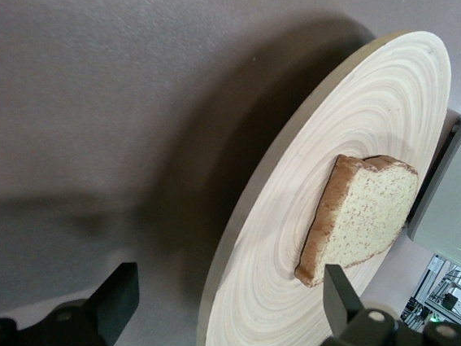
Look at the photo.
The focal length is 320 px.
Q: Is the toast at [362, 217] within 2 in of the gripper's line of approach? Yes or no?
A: no
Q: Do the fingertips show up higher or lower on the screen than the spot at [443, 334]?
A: higher
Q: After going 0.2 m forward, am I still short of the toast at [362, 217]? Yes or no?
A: no
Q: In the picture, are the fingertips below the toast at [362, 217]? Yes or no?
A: yes
